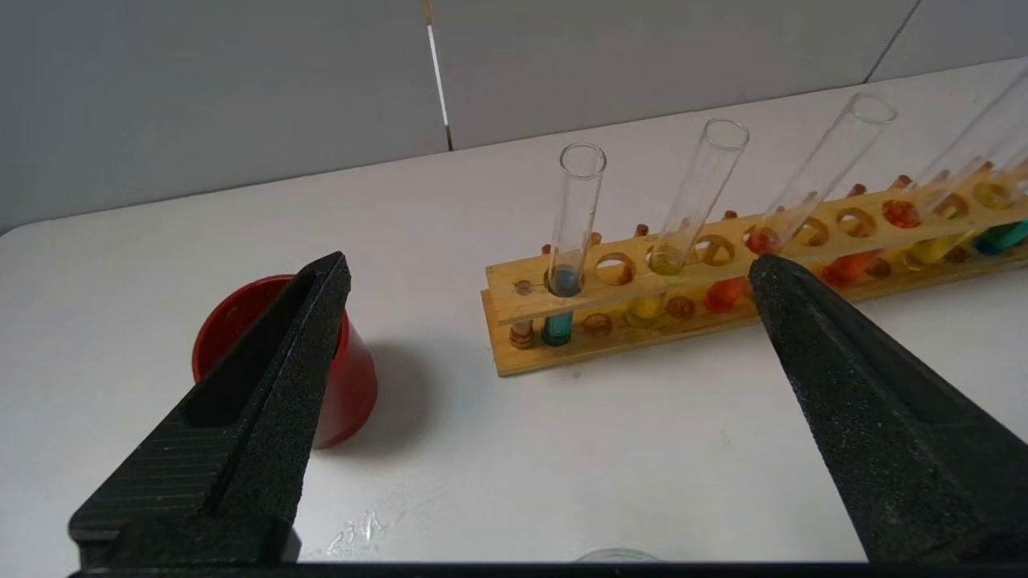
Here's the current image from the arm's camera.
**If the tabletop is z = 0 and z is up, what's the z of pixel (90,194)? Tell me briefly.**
It's 2 cm up.

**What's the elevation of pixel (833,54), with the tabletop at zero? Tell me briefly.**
Its height is 4 cm.

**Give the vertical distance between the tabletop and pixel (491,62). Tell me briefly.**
Its height is 9 cm.

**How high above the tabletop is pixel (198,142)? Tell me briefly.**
It's 6 cm up.

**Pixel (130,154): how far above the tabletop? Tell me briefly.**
It's 6 cm up.

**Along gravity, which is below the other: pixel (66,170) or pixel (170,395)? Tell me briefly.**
Pixel (170,395) is lower.

